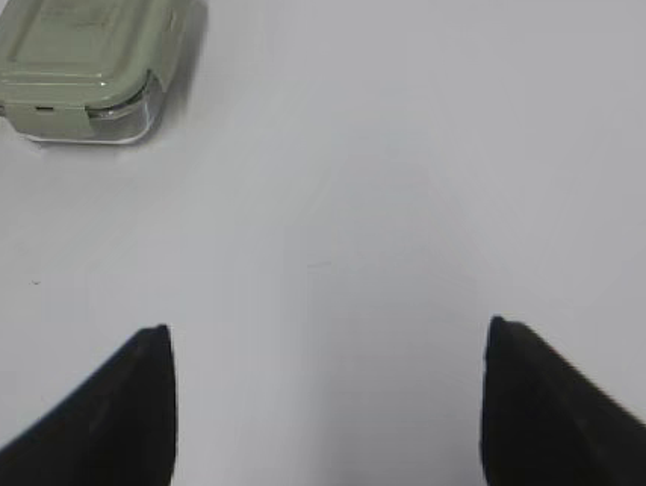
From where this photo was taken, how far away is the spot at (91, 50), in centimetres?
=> I'd say 40.6 centimetres.
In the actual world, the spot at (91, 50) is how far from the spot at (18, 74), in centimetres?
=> Somewhere around 4.0 centimetres.
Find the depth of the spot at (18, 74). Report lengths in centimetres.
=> It's 40.0 centimetres away.
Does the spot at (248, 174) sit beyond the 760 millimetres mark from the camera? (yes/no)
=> no
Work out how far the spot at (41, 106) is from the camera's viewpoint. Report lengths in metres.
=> About 0.396 metres.
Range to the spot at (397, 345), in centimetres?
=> Close to 35.7 centimetres.
